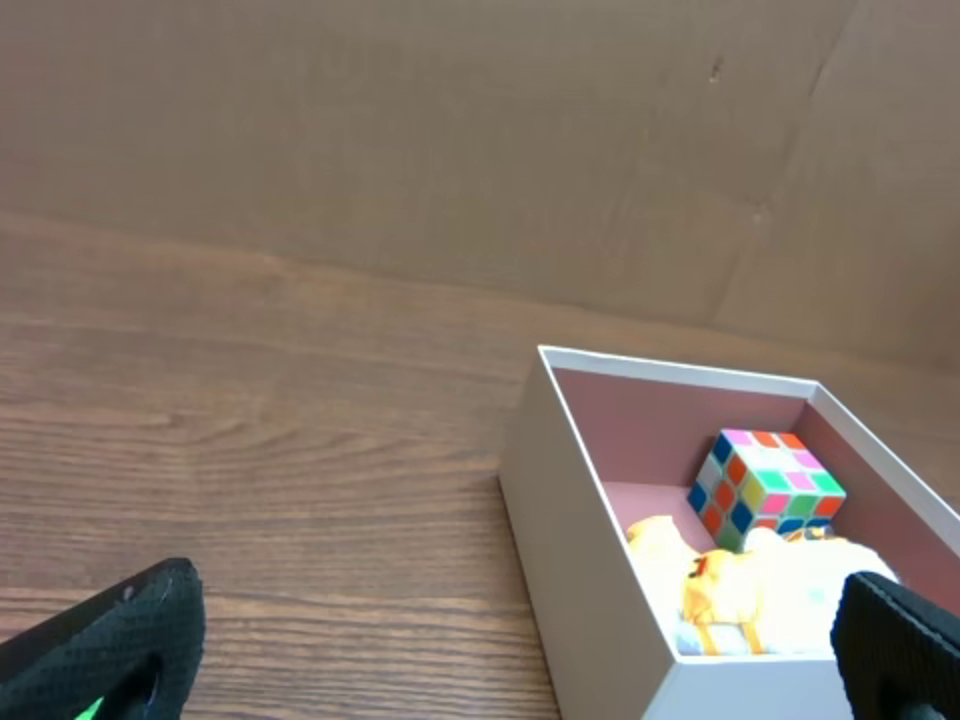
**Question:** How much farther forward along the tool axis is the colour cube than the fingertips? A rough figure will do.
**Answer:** 22 centimeters

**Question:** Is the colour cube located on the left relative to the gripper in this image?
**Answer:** nope

